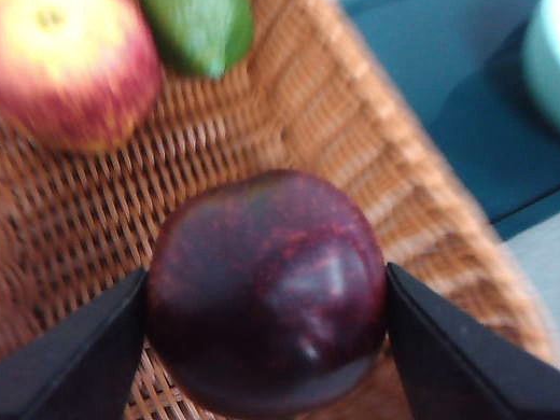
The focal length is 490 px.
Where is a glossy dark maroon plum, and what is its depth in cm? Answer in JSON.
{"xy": [265, 285], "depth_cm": 9.2}
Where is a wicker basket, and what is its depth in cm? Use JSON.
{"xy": [28, 228], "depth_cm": 21.4}
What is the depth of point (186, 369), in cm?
9.8
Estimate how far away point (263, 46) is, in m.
0.24
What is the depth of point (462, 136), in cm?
26.1
